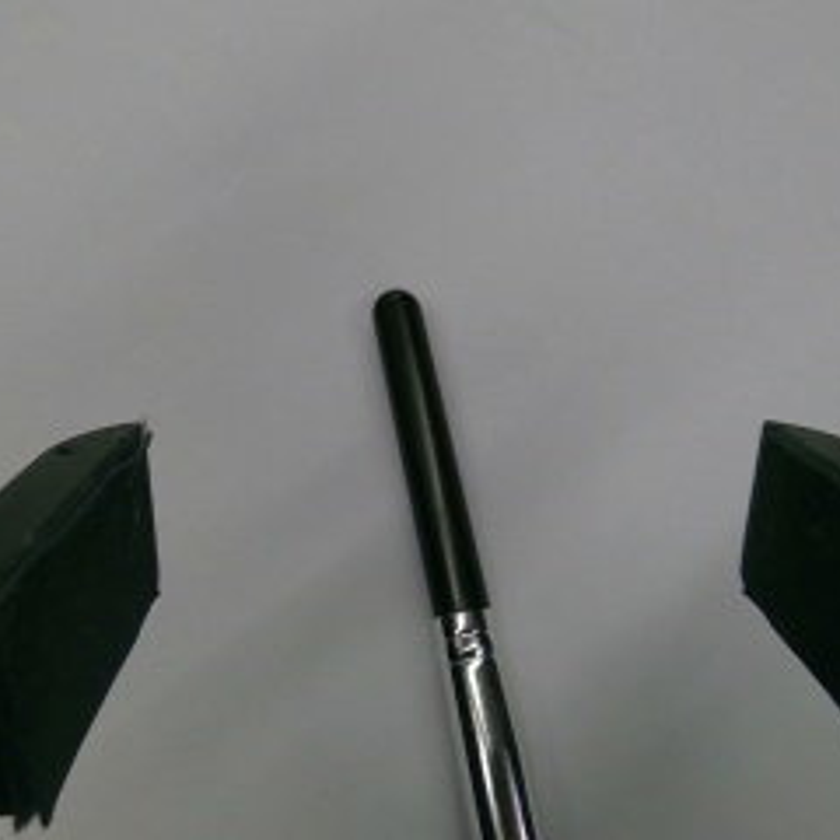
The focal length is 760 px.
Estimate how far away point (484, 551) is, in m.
0.164
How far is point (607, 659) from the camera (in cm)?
15.4
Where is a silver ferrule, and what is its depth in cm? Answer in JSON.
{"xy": [502, 789], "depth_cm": 14.2}
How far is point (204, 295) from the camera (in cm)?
19.3
